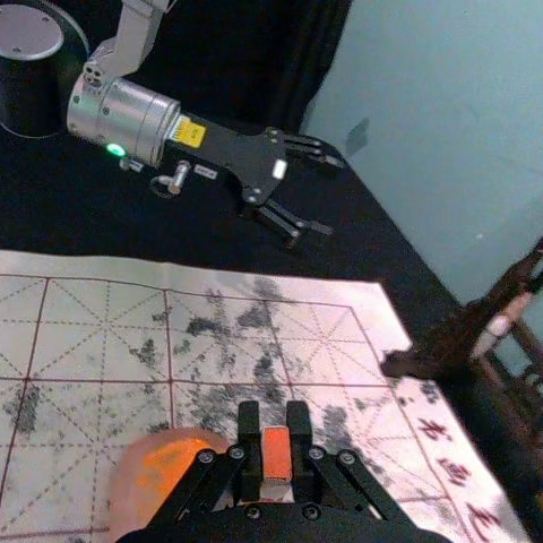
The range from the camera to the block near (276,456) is 14.0 cm.
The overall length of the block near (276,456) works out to 1.6 cm.
